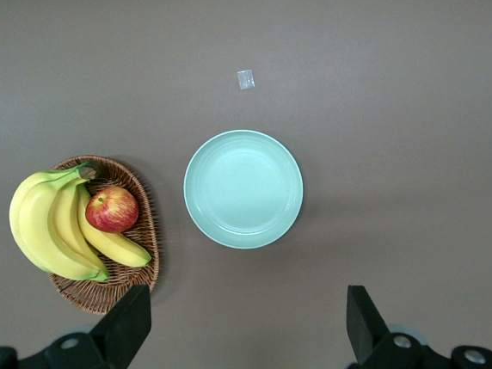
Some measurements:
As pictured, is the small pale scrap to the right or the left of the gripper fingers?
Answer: left
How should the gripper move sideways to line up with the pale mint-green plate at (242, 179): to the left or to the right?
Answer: left
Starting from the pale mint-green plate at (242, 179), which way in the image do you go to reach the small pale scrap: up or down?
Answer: up
